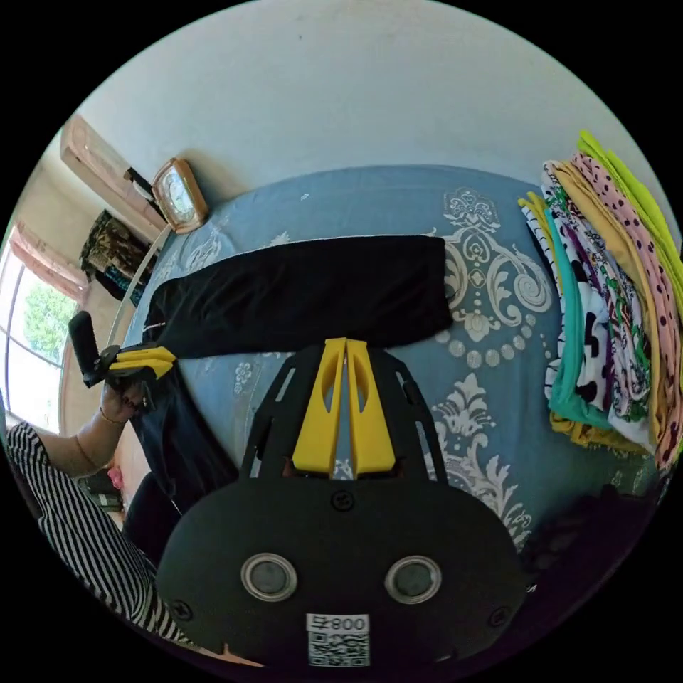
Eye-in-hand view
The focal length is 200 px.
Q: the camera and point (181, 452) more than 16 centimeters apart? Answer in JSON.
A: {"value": true}
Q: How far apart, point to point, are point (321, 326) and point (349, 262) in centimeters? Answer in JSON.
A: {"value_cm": 11.9}
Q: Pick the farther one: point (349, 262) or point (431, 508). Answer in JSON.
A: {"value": "point (349, 262)"}
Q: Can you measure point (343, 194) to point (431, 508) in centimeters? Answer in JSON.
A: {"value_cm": 53.0}
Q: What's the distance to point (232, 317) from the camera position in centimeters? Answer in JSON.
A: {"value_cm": 36.8}
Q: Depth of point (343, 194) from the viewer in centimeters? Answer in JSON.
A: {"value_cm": 38.7}
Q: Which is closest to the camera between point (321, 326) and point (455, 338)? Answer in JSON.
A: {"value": "point (455, 338)"}
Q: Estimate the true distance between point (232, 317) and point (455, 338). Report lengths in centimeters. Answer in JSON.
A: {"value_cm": 39.3}
